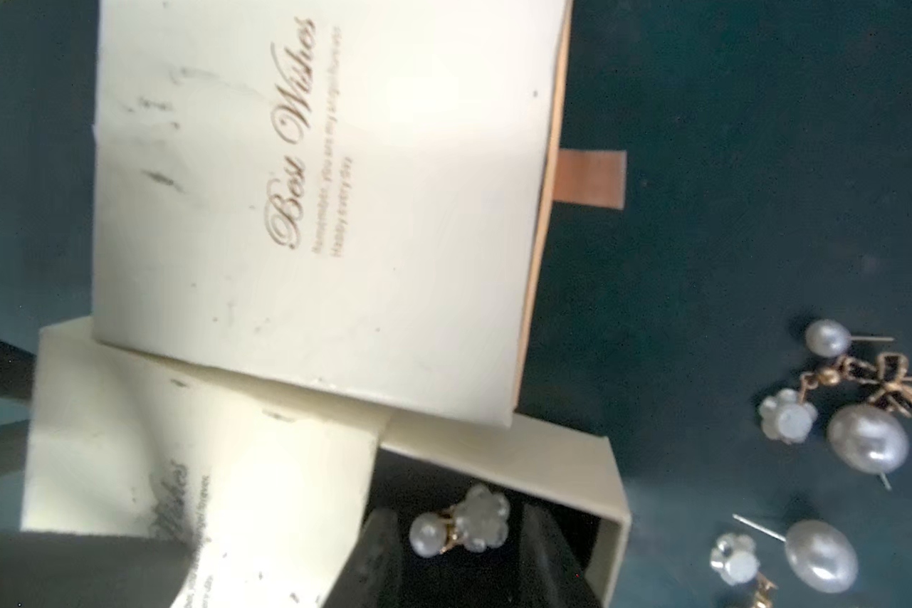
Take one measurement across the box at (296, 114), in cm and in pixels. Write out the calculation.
Real size ≈ 9.1 cm
Endpoints: (98, 93), (556, 142)
Size in pixels = √((556 − 98)² + (142 − 93)²) = 461 px
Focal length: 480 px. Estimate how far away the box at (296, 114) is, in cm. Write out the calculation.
Distance = focal length × real size ÷ size in pixels = 480 × 9.1 ÷ 461 = 9.5 cm
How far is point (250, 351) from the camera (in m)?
0.097
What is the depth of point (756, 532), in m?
0.120
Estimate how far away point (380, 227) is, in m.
0.090
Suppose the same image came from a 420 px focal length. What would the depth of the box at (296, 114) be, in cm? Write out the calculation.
Distance = focal length × real size ÷ size in pixels = 420 × 9.1 ÷ 461 = 8.3 cm
